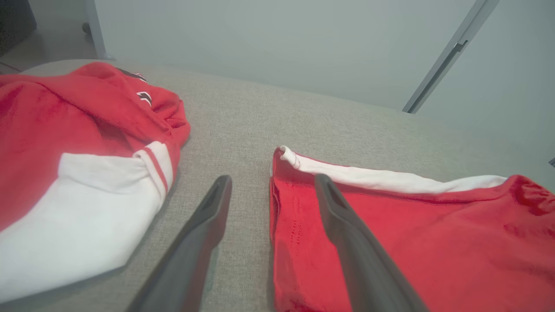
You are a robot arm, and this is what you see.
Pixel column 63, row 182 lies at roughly twelve centimetres from the camera.
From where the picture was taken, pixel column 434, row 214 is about eighteen centimetres away.
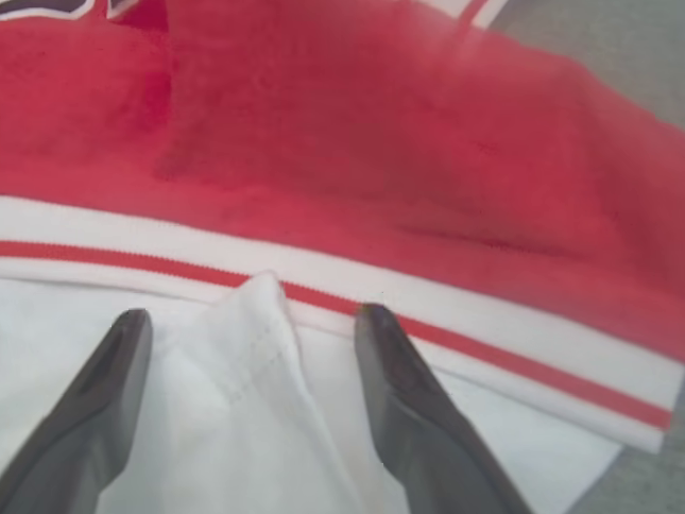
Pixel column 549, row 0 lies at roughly fifteen centimetres from the camera.
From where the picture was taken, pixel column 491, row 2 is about thirteen centimetres away.
